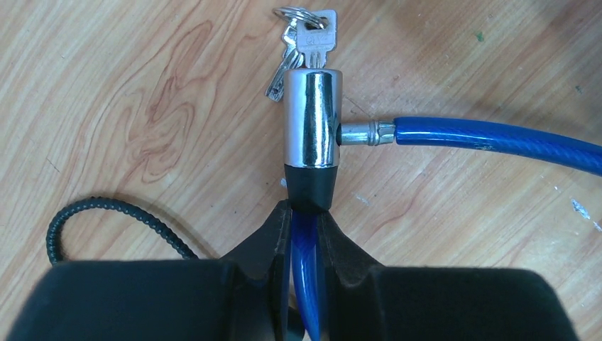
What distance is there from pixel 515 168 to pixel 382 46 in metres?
0.090

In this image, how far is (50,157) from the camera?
150 millimetres

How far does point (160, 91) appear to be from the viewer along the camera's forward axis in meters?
0.142

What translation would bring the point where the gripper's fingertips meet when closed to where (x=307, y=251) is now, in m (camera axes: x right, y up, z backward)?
(0.001, -0.015, 0.016)

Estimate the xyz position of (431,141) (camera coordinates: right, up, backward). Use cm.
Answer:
(5.3, 1.3, -12.9)

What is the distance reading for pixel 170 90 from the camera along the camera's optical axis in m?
0.142

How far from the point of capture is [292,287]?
0.519 feet

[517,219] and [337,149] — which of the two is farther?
[517,219]

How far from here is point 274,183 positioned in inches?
6.02

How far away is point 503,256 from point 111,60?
0.717ft

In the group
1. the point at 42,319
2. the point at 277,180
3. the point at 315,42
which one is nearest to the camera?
the point at 42,319

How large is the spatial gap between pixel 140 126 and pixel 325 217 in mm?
99

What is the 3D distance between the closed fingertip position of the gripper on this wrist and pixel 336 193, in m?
0.019

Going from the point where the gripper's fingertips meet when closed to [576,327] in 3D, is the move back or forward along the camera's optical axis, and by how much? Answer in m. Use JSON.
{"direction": "forward", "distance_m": 0.024}

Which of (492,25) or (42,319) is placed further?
(492,25)

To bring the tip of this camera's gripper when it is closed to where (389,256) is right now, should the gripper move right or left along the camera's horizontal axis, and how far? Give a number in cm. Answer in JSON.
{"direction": "right", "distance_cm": 4.5}

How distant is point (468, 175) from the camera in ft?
0.499

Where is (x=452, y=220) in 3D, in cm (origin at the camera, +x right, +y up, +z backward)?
(7.6, -2.4, -15.8)

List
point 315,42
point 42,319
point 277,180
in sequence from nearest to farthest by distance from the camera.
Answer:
point 42,319
point 315,42
point 277,180

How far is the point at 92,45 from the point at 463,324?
0.564ft

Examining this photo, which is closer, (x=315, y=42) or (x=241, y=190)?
(x=315, y=42)

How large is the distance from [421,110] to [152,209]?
14.2cm

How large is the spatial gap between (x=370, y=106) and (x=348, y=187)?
0.133 ft

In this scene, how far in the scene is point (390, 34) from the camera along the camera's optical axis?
13.7 cm

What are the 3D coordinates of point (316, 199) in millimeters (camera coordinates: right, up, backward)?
(4, -11, -131)

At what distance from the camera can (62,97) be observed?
5.62 inches

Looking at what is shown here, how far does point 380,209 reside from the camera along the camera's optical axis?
0.156 metres
